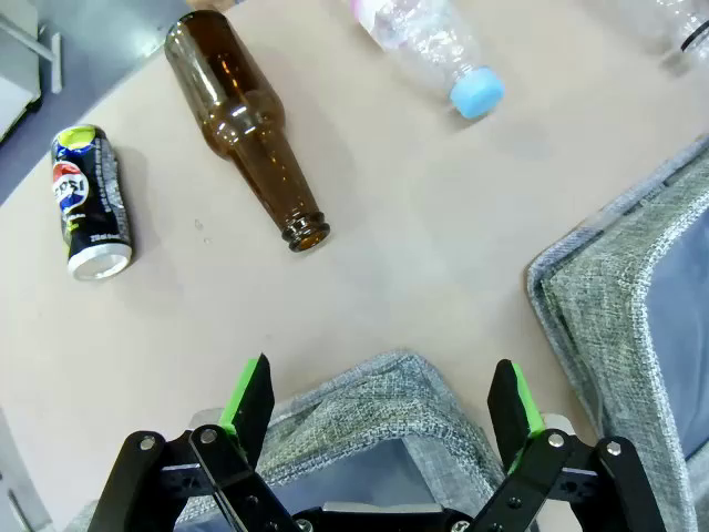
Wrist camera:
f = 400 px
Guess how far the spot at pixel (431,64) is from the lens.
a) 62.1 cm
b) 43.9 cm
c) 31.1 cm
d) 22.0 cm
d)
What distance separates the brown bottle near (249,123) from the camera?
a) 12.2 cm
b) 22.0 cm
b)
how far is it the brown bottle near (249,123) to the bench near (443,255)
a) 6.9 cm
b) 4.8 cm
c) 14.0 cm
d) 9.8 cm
c)
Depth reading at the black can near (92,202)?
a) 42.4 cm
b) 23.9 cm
b)
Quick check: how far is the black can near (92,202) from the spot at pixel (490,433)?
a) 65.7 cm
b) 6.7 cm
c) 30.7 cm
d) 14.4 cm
c)
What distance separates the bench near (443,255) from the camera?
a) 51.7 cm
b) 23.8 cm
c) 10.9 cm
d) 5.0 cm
b)
